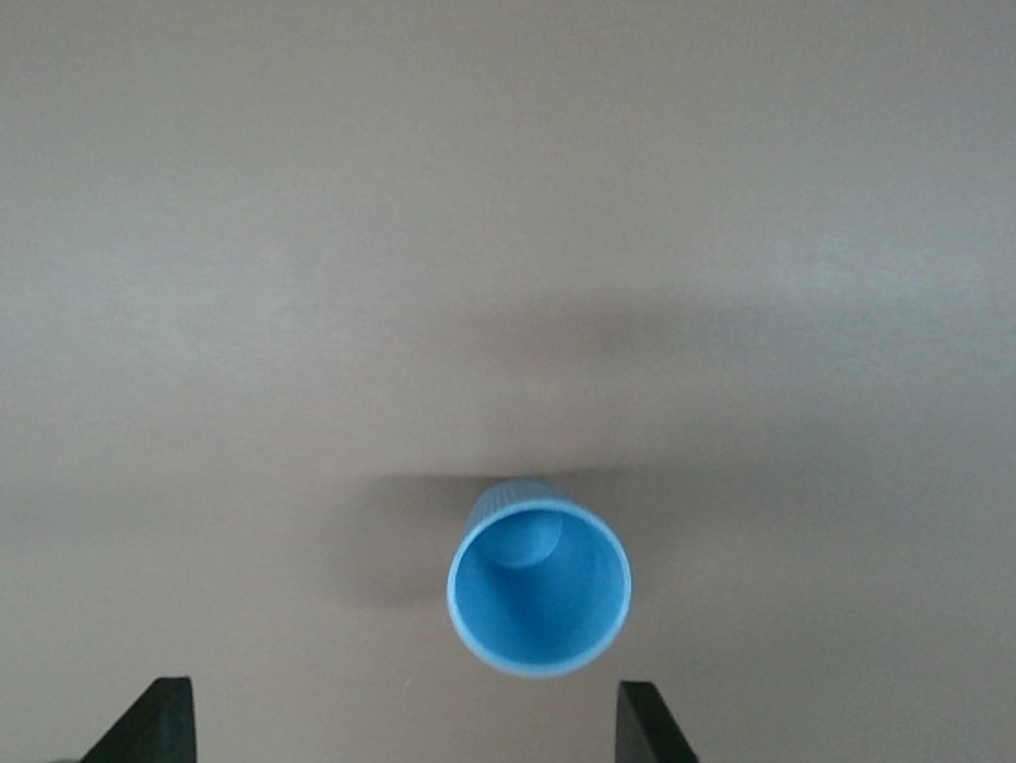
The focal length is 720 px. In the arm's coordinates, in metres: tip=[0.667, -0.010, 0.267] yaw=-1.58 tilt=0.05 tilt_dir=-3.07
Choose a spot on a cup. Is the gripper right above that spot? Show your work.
Cup: at (541, 569)
Where the gripper would land: (430, 497)
Error right in the image ~ 0.063 m
Error up in the image ~ -0.041 m
Image right, in the arm's axes = (cos(yaw), sin(yaw)) = (cos(-1.58), sin(-1.58)) = (-0.009, -1.000)
Image up, in the arm's axes = (-sin(yaw), cos(yaw)) = (1.000, -0.009)
Move = error right * image right + error up * image up = 0.063 * (-0.009, -1.000) + (-0.041) * (1.000, -0.009) = (-0.042, -0.063) m
New position = tip + move = (0.667, -0.010) + (-0.042, -0.063) = (0.625, -0.073) m
Length of the move = sqrt((-0.042)**2 + (-0.063)**2) = 0.076 m
Lined up (within 0.02 m)? 0.076 >= 0.02, so no
